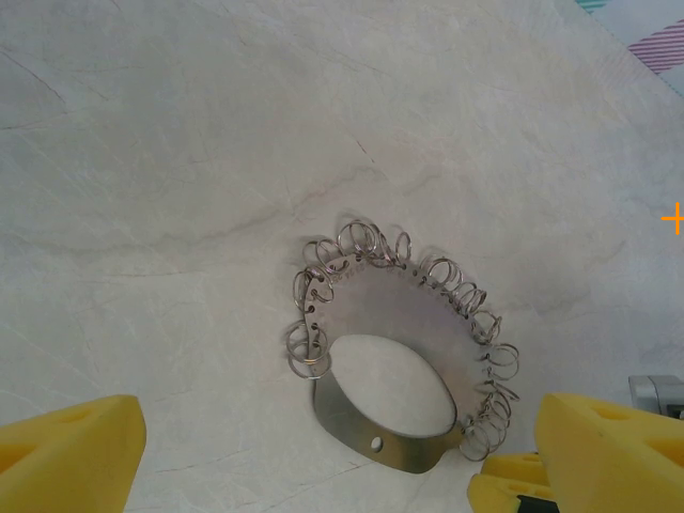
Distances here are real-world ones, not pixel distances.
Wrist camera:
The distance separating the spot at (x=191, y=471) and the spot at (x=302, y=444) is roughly 2.3 inches.
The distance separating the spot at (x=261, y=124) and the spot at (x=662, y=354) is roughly 20.0 inches.
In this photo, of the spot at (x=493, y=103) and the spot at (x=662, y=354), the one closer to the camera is the spot at (x=493, y=103).
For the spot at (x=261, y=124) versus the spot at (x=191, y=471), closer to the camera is the spot at (x=191, y=471).
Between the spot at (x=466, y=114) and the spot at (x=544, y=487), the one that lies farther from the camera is the spot at (x=466, y=114).
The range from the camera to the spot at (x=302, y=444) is 8.9 inches.
